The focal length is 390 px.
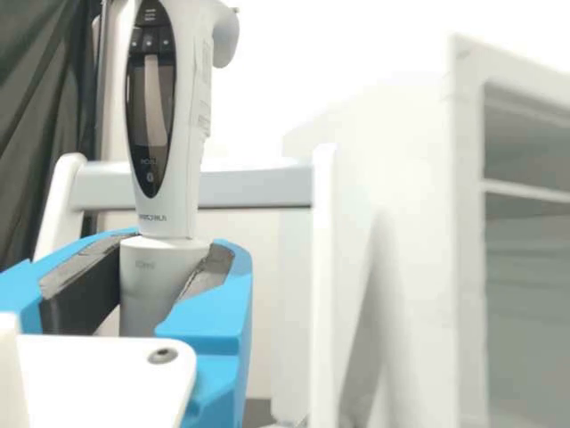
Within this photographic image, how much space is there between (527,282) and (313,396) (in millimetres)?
397

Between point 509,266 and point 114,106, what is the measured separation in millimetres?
1184

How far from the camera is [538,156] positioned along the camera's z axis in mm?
514

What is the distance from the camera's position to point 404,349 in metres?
0.344

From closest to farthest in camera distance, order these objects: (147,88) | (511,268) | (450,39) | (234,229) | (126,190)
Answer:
(147,88) → (450,39) → (126,190) → (511,268) → (234,229)

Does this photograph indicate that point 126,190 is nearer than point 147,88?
No

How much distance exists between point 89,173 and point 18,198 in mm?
837

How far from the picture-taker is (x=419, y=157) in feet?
1.136

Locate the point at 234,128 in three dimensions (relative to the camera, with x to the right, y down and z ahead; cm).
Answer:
(-15.8, -24.9, 113.7)

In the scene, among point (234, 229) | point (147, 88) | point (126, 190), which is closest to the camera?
point (147, 88)

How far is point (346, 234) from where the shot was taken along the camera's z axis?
0.446 meters

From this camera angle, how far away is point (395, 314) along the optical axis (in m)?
0.359

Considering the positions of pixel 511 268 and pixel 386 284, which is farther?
pixel 511 268

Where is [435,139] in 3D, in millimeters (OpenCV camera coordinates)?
(124, -63, 331)

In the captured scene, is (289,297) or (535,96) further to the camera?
(289,297)

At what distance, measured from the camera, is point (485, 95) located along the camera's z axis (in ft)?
1.204

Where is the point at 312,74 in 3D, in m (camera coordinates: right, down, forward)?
(0.063, -0.377, 1.055)

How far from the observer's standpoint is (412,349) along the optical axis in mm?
336

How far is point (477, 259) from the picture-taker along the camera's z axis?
0.314m

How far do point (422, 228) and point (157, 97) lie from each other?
27.4cm

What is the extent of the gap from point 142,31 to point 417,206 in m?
0.282

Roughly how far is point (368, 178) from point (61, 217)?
1.029ft

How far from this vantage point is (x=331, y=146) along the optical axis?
373 mm
